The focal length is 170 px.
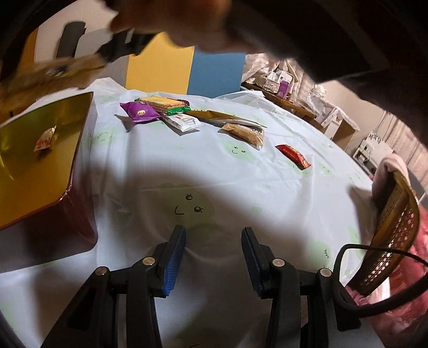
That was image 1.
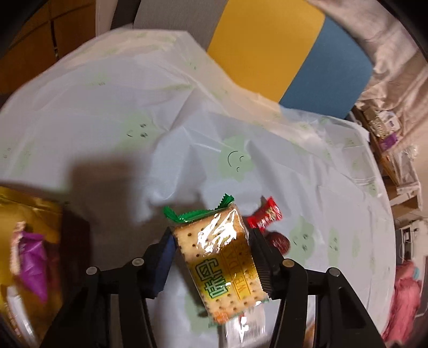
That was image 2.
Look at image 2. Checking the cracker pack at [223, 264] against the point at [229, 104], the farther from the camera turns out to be the point at [229, 104].
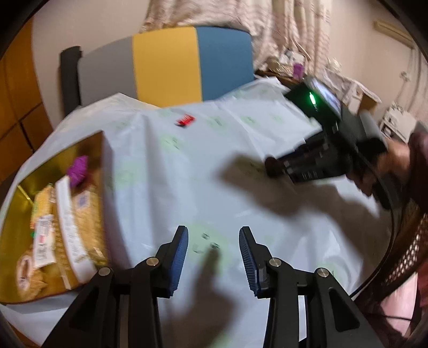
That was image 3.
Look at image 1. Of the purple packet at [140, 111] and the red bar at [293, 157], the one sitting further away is the red bar.
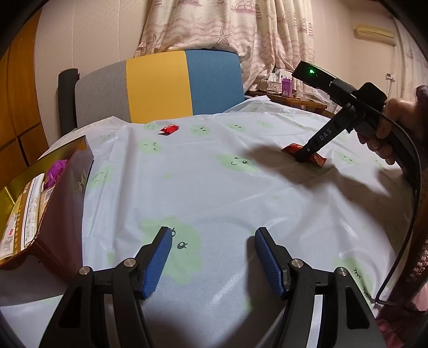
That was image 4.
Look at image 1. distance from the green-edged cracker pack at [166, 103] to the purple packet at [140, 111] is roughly 5.7 centimetres
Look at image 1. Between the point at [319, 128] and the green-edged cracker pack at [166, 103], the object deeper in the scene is the point at [319, 128].
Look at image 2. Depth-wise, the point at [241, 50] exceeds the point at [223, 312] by 37.2 centimetres.
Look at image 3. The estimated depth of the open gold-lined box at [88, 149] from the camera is 25.3 centimetres.
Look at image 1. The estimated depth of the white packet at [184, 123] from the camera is 24.8 centimetres.
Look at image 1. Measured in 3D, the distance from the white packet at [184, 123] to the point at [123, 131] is 10.0 centimetres.
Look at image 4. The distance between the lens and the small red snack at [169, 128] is 34.1 centimetres.
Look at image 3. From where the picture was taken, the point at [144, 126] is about 33.7 centimetres away.
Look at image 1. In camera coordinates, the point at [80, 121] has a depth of 21.4 centimetres.
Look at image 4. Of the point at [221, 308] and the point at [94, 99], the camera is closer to the point at [221, 308].
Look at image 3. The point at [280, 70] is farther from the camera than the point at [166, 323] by 82.1 centimetres.
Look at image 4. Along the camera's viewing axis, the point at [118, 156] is 25.6 centimetres out.
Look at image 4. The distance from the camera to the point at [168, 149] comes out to 26.6 centimetres.
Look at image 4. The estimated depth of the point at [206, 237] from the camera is 12.8 centimetres.
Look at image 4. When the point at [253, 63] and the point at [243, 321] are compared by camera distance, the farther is the point at [253, 63].
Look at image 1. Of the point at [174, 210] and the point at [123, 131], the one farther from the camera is the point at [123, 131].
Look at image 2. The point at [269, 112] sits 56.7 centimetres from the camera.
